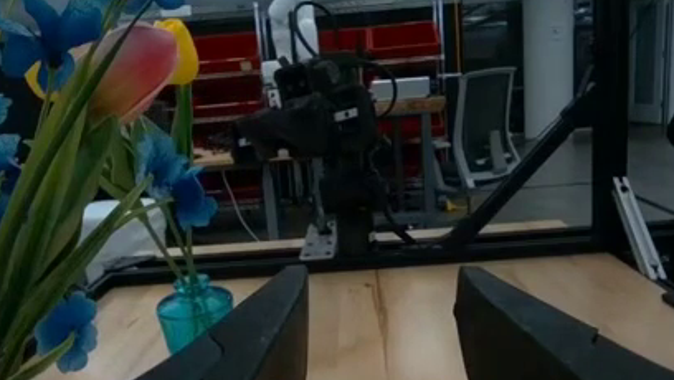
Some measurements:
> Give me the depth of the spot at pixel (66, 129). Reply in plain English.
Seen from the camera, the spot at pixel (66, 129) lies at a depth of 19.0 cm.
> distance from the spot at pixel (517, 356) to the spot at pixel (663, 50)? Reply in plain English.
The real-world distance between the spot at pixel (517, 356) and the spot at pixel (663, 50) is approximately 575.8 cm.
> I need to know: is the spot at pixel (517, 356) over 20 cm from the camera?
No
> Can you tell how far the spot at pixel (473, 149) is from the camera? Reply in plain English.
From the lens, the spot at pixel (473, 149) is about 349.8 cm away.
